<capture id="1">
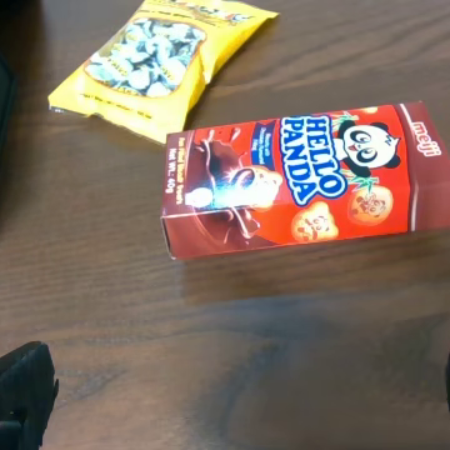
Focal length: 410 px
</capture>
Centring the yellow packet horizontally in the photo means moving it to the right.
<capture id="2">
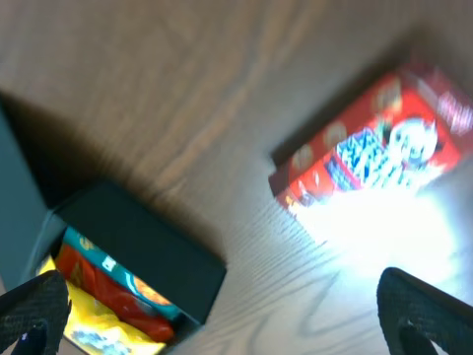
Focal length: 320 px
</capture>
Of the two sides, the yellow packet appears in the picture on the left.
